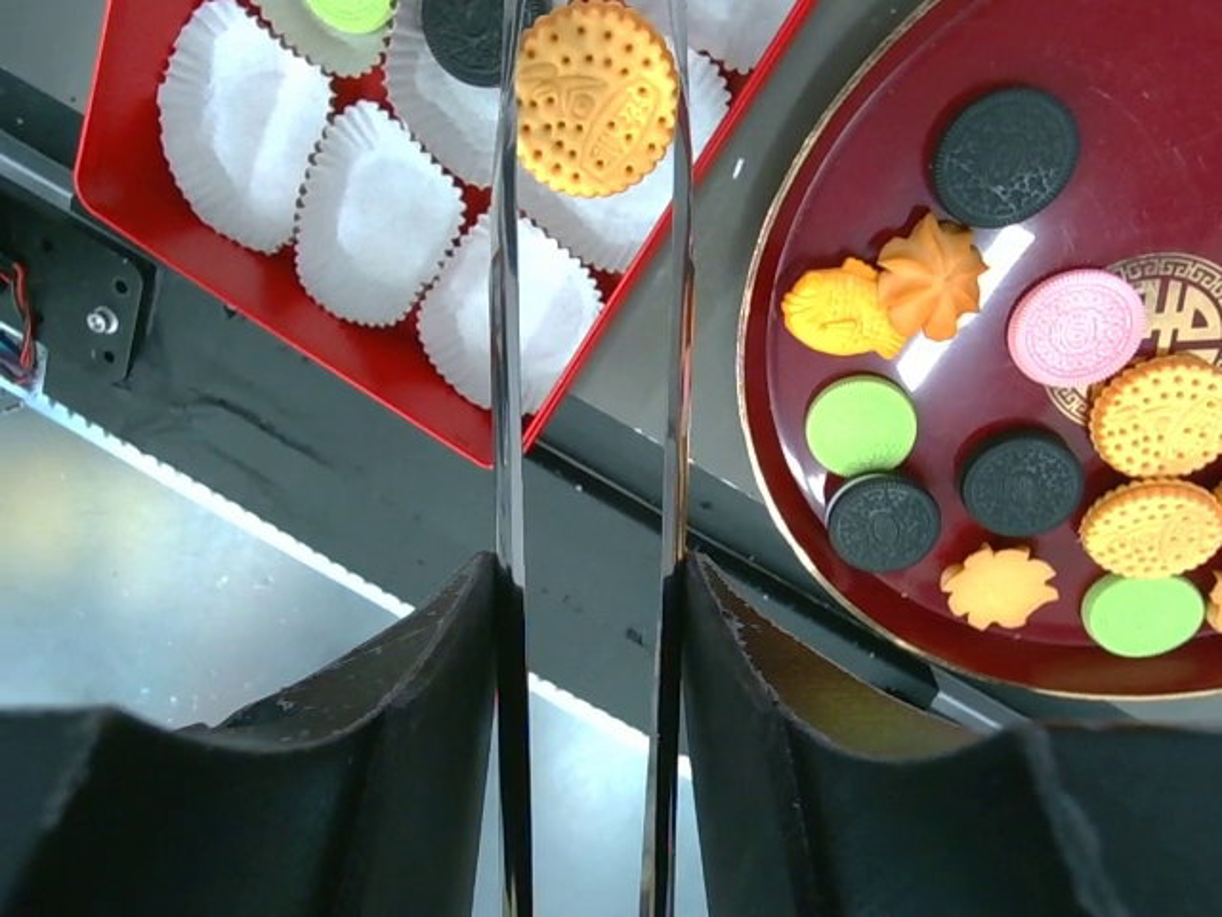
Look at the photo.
Relative to where the round orange cookie at (x=596, y=67) is in the frame, is the green cookie at (x=863, y=419) up or down?
down
If you use the round orange cookie at (x=596, y=67) as a reference, is the plate at (x=1131, y=65) on the left or the right in the photo?
right
On the image's horizontal axis, does the round orange cookie at (x=596, y=67) fall left or right of the black cookie at (x=1007, y=153)?
left
Someone wants to drag the green cookie at (x=863, y=419) to the plate at (x=1131, y=65). Do they drag it right or left in the picture?
right
From the camera's point of view, does the round orange cookie at (x=596, y=67) need to move closer or farther to get to the green cookie at (x=863, y=419)?
farther
With fingers that open to 6 centimeters, is the green cookie at (x=863, y=419) too wide for the gripper to close around it? Answer yes or no.
no
